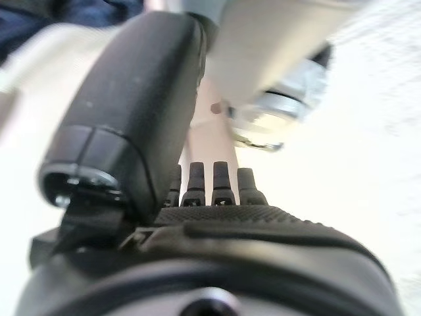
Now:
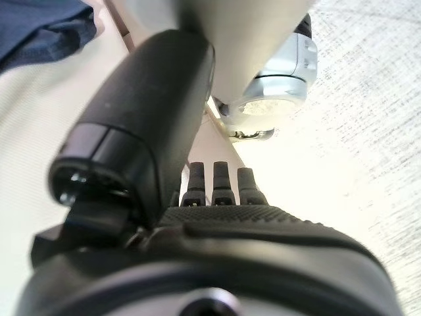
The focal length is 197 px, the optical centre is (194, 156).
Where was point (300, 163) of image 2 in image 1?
[294, 185]
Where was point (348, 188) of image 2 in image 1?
[333, 222]
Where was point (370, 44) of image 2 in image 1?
[397, 89]
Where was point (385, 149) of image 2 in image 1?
[381, 195]
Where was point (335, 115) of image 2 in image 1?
[342, 149]
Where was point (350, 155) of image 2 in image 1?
[345, 192]
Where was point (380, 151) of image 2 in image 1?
[375, 196]
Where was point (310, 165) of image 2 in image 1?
[302, 190]
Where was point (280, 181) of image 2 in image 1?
[269, 196]
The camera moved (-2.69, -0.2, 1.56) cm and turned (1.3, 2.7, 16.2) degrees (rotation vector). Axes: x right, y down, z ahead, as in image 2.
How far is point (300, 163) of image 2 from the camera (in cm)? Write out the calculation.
Same point in image 1: (294, 185)
Lens distortion: small
Without the rotation = (294, 185) rotated by (-1.3, -2.7, -16.2) degrees = (287, 162)
Shift in x = 287 - 300 = -13 px
Pixels from centre = 287 - 194 = 93 px
Depth = (focal length * move right - pixels from centre * move ahead) / shift = (197 * (-2.69) - 93 * 1.56) / (-13) = (-529.93 - 145.08) / (-13) = -675.01 / (-13) = 51.9 cm
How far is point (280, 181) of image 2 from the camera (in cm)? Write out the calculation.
Same point in image 1: (269, 196)
Lens distortion: small
Without the rotation = (269, 196) rotated by (-1.3, -2.7, -16.2) degrees = (268, 179)
Shift in x = 268 - 280 = -12 px
Pixels from centre = 268 - 194 = 74 px
Depth = (focal length * move right - pixels from centre * move ahead) / shift = (197 * (-2.69) - 74 * 1.56) / (-12) = (-529.93 - 115.44) / (-12) = -645.37 / (-12) = 53.8 cm
